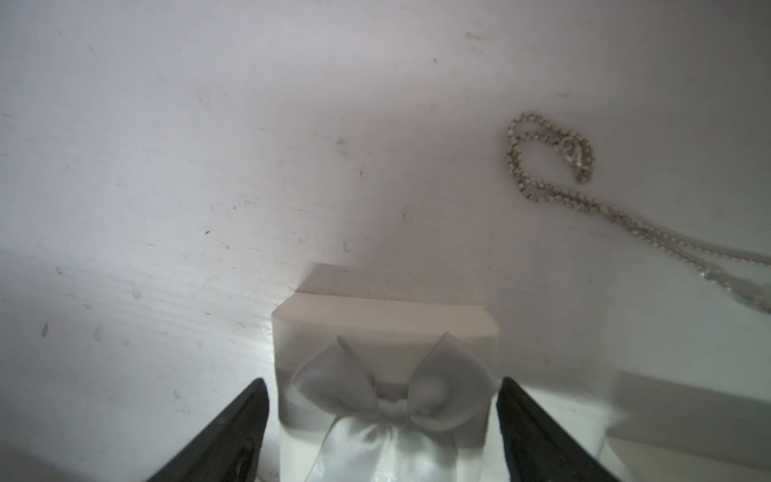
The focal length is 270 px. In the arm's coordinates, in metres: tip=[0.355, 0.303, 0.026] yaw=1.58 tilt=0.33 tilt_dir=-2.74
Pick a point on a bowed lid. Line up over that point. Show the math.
Bowed lid: pixel (384, 319)
Spot straight below the gripper: (385, 392)
Error right in the image ≈ 0.000 m
Error up in the image ≈ 0.025 m
Image right, in the arm's axes = (cos(yaw), sin(yaw)) = (cos(1.58), sin(1.58)) = (-0.009, 1.000)
Image up, in the arm's axes = (-sin(yaw), cos(yaw)) = (-1.000, -0.009)
Move = error right * image right + error up * image up = 0.000 * (-0.009, 1.000) + 0.025 * (-1.000, -0.009) = (-0.025, 0.000) m
Goal = tip + move = (0.355, 0.303) + (-0.025, 0.000) = (0.330, 0.303) m
Length of the move = sqrt((-0.025)^2 + 0.000^2) = 0.025 m
Lined up to begin with (within 0.02 m)? 0.025 >= 0.02, so no
